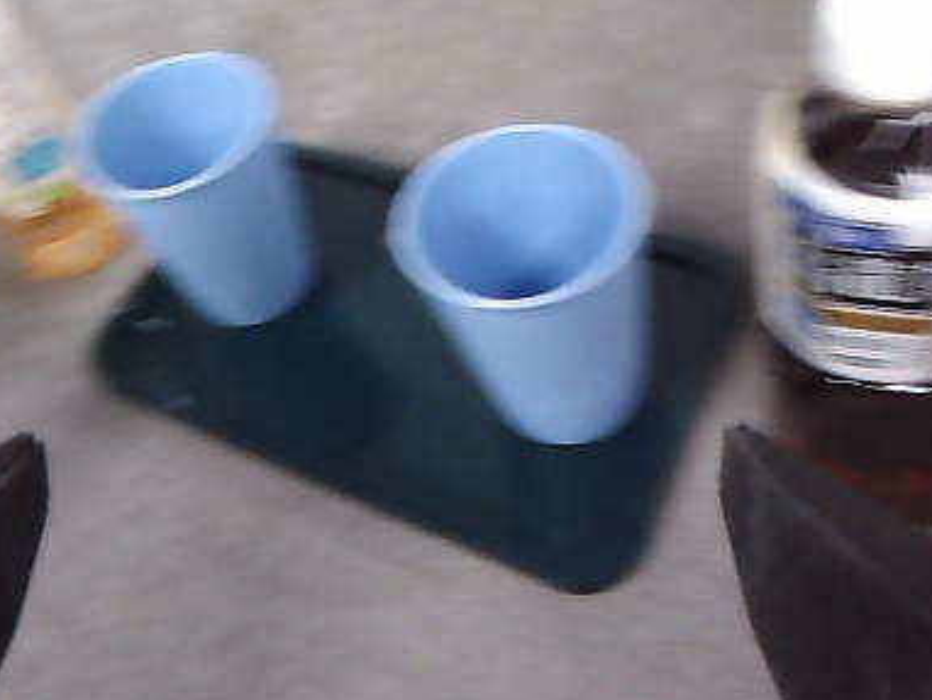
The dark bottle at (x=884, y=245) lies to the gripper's right.
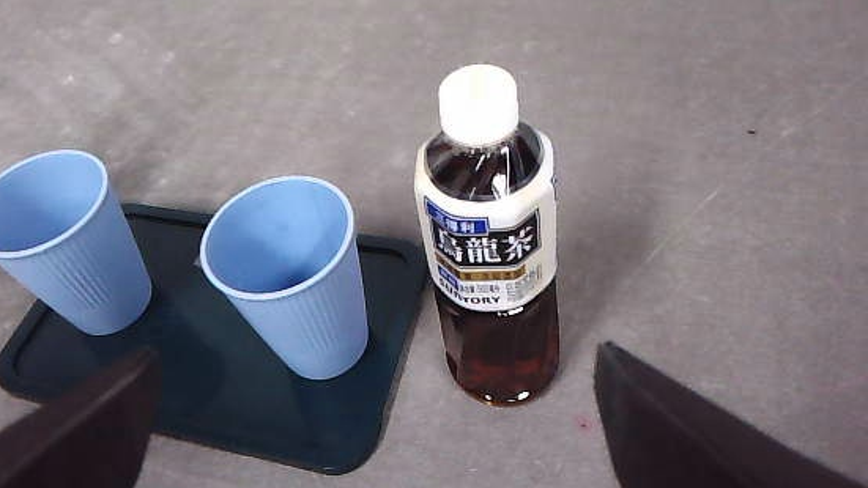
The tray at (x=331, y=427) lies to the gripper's left.
